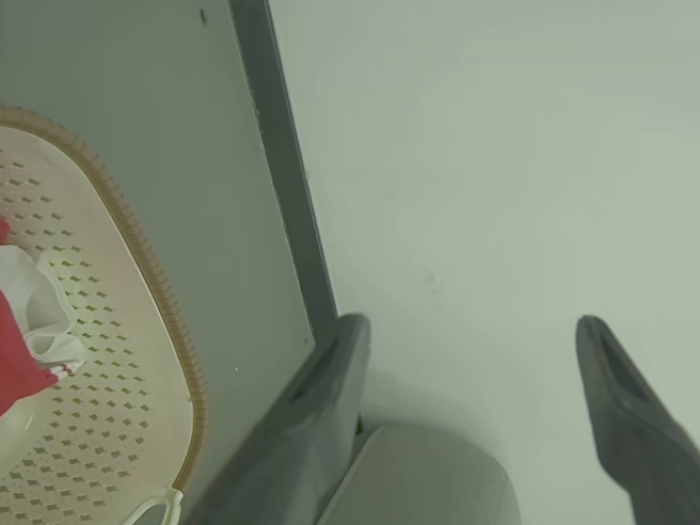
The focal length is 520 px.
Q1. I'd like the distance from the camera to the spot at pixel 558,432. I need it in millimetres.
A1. The camera is 705 millimetres from the spot at pixel 558,432.

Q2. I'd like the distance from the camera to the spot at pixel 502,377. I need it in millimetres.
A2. The camera is 713 millimetres from the spot at pixel 502,377.

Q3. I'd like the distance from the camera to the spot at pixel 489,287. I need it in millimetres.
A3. The camera is 667 millimetres from the spot at pixel 489,287.

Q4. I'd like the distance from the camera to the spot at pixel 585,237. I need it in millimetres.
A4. The camera is 582 millimetres from the spot at pixel 585,237.

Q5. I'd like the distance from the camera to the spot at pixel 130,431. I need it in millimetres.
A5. The camera is 455 millimetres from the spot at pixel 130,431.

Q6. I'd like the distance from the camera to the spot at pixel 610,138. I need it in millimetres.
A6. The camera is 529 millimetres from the spot at pixel 610,138.

